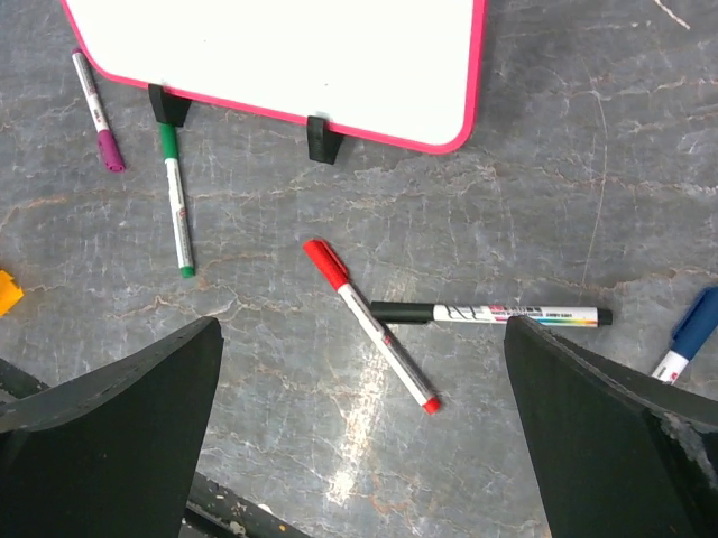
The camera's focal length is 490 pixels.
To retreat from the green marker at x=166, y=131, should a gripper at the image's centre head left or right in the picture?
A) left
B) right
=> B) right
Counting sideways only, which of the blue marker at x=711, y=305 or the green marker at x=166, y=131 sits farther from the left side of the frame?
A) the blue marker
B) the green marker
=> A) the blue marker
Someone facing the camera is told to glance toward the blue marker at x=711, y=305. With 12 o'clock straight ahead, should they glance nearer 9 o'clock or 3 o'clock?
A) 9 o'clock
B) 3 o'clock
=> A) 9 o'clock
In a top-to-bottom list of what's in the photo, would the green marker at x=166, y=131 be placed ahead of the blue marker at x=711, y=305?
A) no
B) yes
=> B) yes
